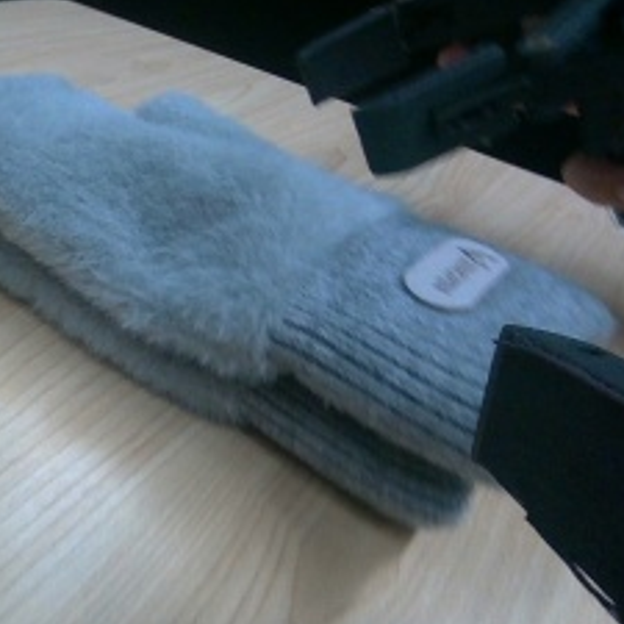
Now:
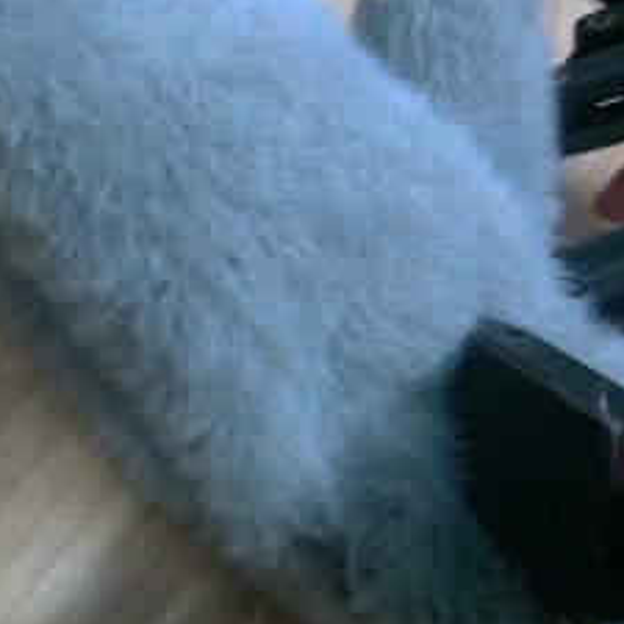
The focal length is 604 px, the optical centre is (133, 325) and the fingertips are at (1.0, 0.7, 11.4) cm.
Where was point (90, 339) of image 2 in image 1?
[80, 286]
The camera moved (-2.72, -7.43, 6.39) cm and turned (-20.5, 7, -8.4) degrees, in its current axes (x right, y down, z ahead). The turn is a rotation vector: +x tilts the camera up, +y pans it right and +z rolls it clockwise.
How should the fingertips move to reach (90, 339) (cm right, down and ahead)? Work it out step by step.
Same point in image 1: (80, 286)
Lens distortion: small
With the camera's turn undone = (80, 286) rotated by (20.5, -7, 8.4) degrees = (19, 37)
Shift in y = 37 - 339 = -302 px
Pixels from centre = 37 - 325 = -288 px
Depth = (focal length * move down - pixels from centre * move ahead) / shift = (604 * (-7.43) - (-288) * 6.39) / (-302) = (-4487.72 - (-1840.32)) / (-302) = -2647.4 / (-302) = 8.8 cm
Right of the camera = (x - centre x) * depth / focal length = (90 - 133) * 8.8 / 604 = -0.6 cm
Down from the camera = (y - centre y) * depth / focal length = (339 - 325) * 8.8 / 604 = 0.2 cm
From the fingertips = (right, down, depth) - fingertips = (-0.6, 0.2, 8.8) - (1.0, 0.7, 11.4) = (-1.6, -0.5, -2.6) cm
If I closed now, would that point be between the fingertips? maybe
